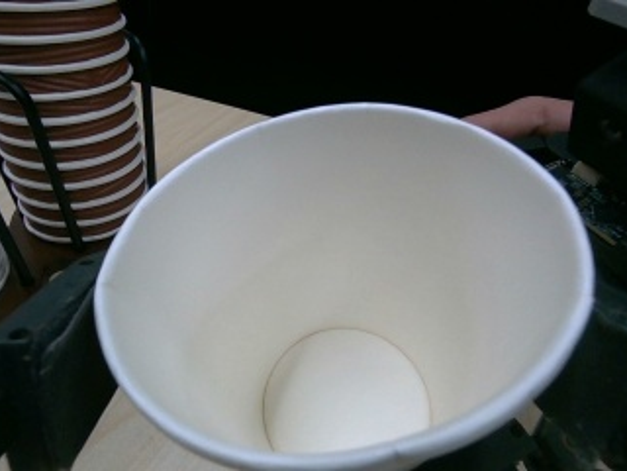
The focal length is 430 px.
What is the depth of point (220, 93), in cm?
67.5
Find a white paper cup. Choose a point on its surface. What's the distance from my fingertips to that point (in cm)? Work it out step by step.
Where the fingertips would meet: at (316, 263), depth ≈ 11.4 cm
White paper cup: at (345, 285), depth ≈ 11.3 cm
Forward = object depth - fingertip depth = 11.3 - 11.4 = -0.1 cm
Right of the fingertips ≈ 0.8 cm
Down from the fingertips ≈ 0.6 cm
Distance = √(forward² + right² + down²) = √((-0.1)² + 0.8² + 0.6²) = 1.0 cm
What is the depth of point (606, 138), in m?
0.111
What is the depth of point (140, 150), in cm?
28.7
